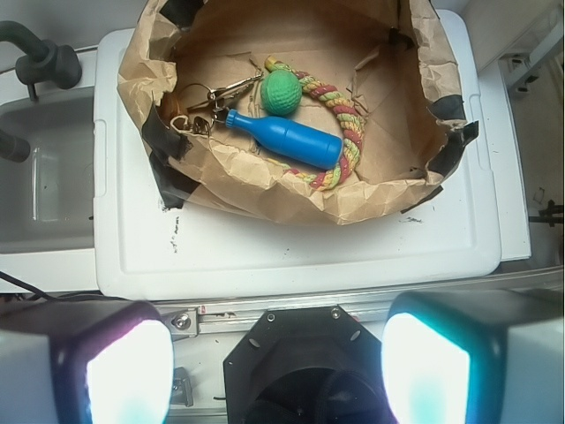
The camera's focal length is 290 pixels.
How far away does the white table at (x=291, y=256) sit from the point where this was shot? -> Approximately 0.29 m
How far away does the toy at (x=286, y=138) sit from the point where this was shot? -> Approximately 0.27 m
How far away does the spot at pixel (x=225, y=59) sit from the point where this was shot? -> Approximately 0.31 m
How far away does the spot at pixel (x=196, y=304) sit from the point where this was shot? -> Approximately 0.29 m
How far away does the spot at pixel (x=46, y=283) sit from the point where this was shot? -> Approximately 0.30 m
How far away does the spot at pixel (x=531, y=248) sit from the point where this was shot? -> Approximately 0.29 m
